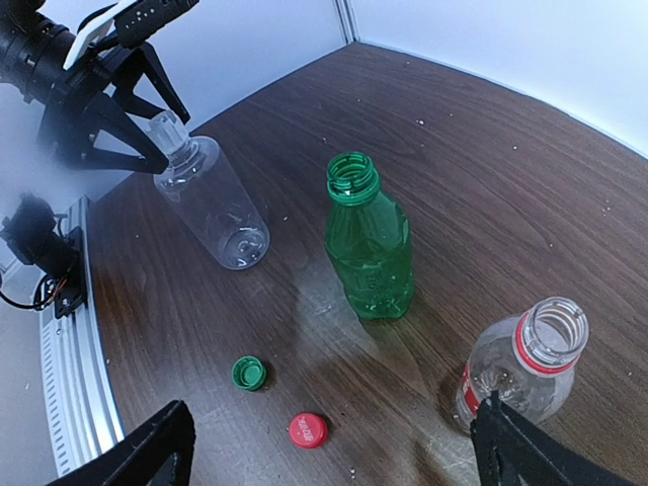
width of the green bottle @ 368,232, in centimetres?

It measures about 5.5 cm.

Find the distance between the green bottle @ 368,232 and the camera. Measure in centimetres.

Approximately 20.6 cm.

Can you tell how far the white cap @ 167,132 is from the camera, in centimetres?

The white cap @ 167,132 sits about 25.0 cm away.

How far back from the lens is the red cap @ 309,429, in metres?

The depth is 0.241 m.

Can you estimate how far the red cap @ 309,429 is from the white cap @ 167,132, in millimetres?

Best guess: 264 mm.

